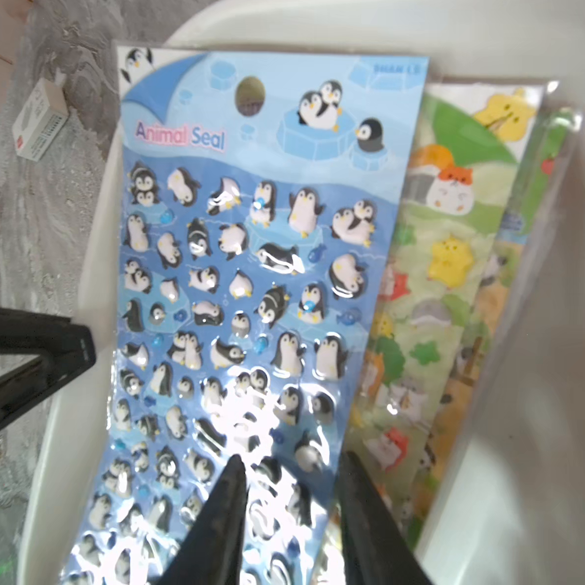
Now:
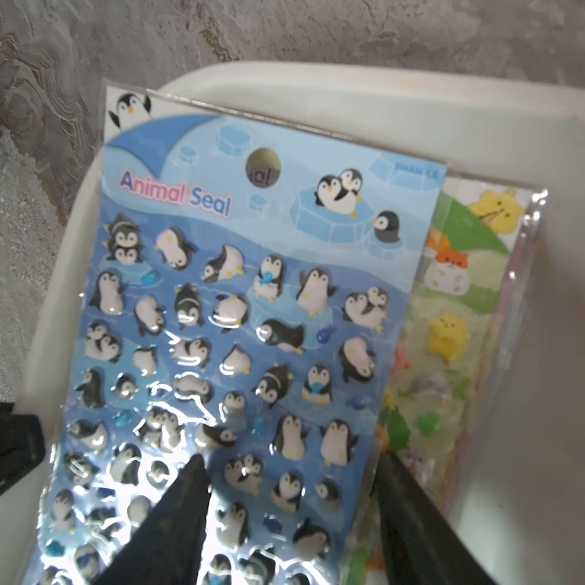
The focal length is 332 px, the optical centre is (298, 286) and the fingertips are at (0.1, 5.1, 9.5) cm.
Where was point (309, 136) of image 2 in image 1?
[287, 56]
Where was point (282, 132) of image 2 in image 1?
[262, 57]
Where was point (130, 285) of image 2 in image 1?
[153, 225]
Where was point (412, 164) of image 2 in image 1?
[391, 64]
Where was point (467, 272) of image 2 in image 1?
[471, 189]
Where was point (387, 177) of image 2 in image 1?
[367, 82]
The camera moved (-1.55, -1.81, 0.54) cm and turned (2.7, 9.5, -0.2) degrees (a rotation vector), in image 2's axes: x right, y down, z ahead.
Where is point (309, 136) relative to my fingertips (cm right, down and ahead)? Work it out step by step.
Same point in image 1: (287, 56)
Lens distortion: small, but non-square pixels can throw off triangulation
Depth ≈ 8.6 cm
Right of the camera ≈ 0.3 cm
Down from the camera ≈ -3.6 cm
Offset = (right, down, depth) - fingertips = (0.3, -3.6, 8.6) - (0.1, 5.1, 9.5) = (0.2, -8.7, -0.9) cm
Would closing now pinch that exact spot? no
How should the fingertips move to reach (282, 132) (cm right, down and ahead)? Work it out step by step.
Same point in image 1: (262, 57)
Lens distortion: small, but non-square pixels can throw off triangulation
Depth ≈ 8.7 cm
Right of the camera ≈ -0.4 cm
Down from the camera ≈ -3.7 cm
Offset = (right, down, depth) - fingertips = (-0.4, -3.7, 8.7) - (0.1, 5.1, 9.5) = (-0.5, -8.8, -0.8) cm
Would closing now pinch that exact spot? no
